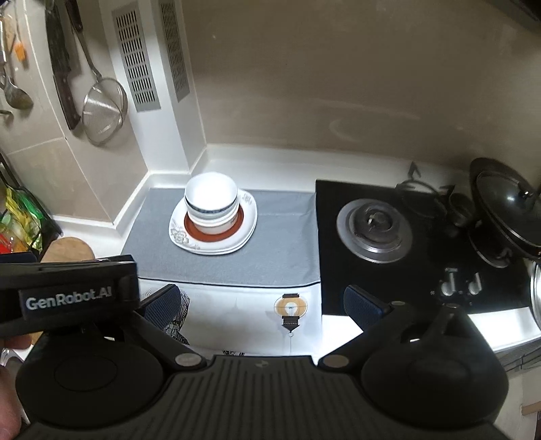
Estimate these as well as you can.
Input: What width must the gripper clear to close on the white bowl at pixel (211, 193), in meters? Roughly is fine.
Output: about 0.12m
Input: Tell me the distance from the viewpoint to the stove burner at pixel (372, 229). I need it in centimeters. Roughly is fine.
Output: about 55cm
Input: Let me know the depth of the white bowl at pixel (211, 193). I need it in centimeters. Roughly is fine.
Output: about 56cm
